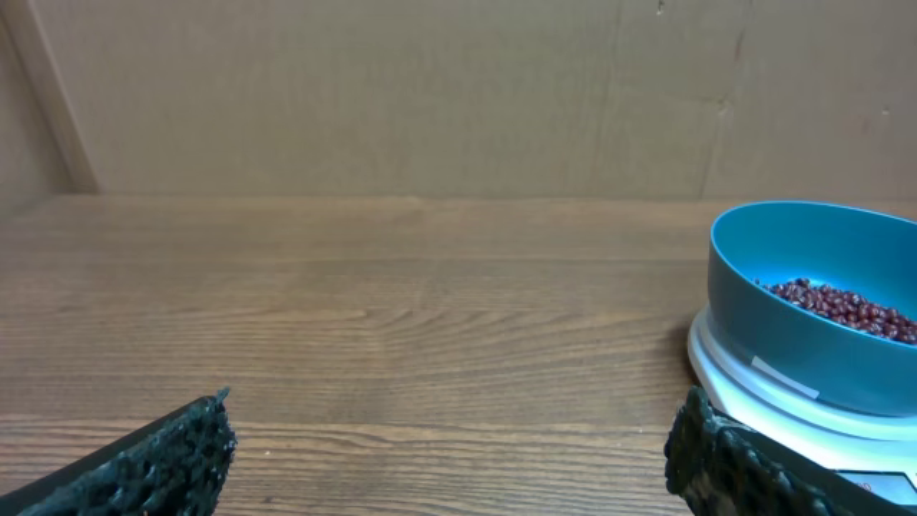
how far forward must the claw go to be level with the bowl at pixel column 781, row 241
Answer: 25.1 centimeters
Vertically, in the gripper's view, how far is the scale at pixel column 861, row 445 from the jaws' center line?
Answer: down by 13.2 centimeters
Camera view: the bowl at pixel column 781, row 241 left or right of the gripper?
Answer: right
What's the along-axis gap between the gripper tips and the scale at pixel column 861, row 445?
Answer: 11.3 centimeters
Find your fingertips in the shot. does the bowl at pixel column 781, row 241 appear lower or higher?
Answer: higher
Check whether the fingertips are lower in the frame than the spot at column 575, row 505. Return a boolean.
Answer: false
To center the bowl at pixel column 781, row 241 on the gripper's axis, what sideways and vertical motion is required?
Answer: right by 24.5 centimeters and down by 6.9 centimeters
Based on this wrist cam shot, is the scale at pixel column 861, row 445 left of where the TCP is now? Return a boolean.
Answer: false
